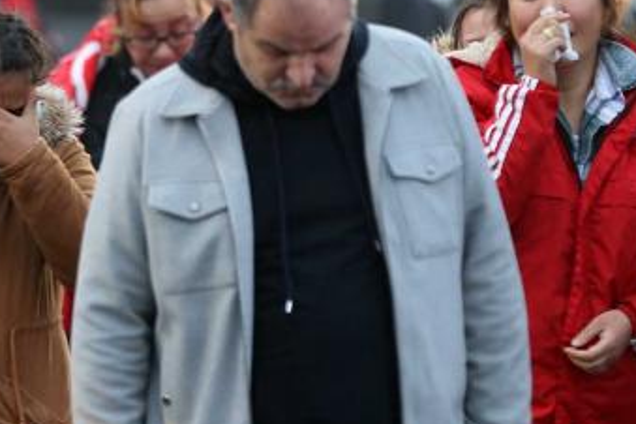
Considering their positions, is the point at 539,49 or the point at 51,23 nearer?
the point at 539,49

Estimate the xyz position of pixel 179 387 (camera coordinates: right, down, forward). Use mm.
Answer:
(-223, 282, 10202)

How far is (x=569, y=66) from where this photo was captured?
40.2 feet

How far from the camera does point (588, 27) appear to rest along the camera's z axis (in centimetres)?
1219

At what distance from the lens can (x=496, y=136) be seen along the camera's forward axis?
11.9m

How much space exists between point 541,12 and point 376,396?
2126 millimetres

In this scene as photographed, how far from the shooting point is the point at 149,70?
15113 millimetres

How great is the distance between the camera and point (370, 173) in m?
10.2

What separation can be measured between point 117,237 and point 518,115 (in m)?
1.78

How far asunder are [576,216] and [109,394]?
189cm

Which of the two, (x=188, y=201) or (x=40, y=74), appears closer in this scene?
(x=188, y=201)

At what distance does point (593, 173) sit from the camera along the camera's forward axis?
11944 millimetres

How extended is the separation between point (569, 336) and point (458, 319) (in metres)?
1.53

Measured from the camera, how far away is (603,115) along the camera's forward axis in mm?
12092

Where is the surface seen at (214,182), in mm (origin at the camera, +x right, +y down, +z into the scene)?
(-165, -46, 10124)

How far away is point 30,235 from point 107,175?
1748 mm

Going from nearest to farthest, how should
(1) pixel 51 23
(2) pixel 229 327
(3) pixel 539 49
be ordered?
(2) pixel 229 327
(3) pixel 539 49
(1) pixel 51 23

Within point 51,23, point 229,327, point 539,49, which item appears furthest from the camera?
point 51,23

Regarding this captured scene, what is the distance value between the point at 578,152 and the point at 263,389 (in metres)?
2.04

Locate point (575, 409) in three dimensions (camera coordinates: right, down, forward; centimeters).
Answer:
(48, 37, 1187)

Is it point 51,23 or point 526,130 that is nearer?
point 526,130

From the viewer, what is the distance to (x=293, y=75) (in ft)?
32.9

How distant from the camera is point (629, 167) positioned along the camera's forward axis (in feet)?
39.1
